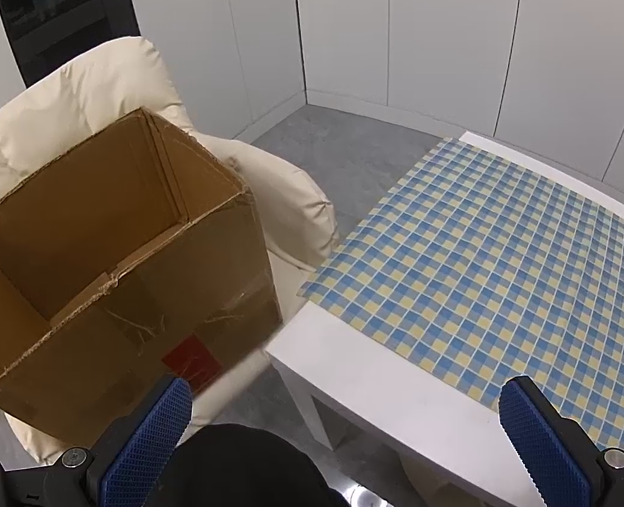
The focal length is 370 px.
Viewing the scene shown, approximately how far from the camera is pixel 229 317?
37.1 cm

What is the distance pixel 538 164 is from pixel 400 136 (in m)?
0.947

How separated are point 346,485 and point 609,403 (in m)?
0.567

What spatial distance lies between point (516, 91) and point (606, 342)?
108.6 centimetres

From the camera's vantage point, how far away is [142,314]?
10.94 inches

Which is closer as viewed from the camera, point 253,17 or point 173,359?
point 173,359

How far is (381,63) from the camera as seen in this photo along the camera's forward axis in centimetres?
134.0

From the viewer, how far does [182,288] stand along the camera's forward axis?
298 millimetres

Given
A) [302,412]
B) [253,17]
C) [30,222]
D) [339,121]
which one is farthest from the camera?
[339,121]

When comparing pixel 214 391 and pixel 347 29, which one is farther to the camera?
pixel 347 29

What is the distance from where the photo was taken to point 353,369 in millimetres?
363

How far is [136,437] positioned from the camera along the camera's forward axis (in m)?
0.076

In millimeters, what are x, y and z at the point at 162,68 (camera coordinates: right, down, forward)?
(-280, -342, 580)

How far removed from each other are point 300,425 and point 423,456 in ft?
1.745

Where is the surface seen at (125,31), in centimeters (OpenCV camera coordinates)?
(-56.1, -65.5, 84.3)

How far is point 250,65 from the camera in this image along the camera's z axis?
1318 millimetres

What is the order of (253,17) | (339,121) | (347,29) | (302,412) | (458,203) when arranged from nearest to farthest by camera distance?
1. (458,203)
2. (302,412)
3. (253,17)
4. (347,29)
5. (339,121)

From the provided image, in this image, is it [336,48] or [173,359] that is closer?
[173,359]

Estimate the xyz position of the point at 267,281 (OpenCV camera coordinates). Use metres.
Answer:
(-0.047, 0.030, 0.393)

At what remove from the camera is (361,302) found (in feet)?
1.357

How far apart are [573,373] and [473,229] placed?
9.25 inches

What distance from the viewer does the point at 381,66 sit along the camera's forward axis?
134.7 centimetres

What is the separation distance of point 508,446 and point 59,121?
0.801 meters
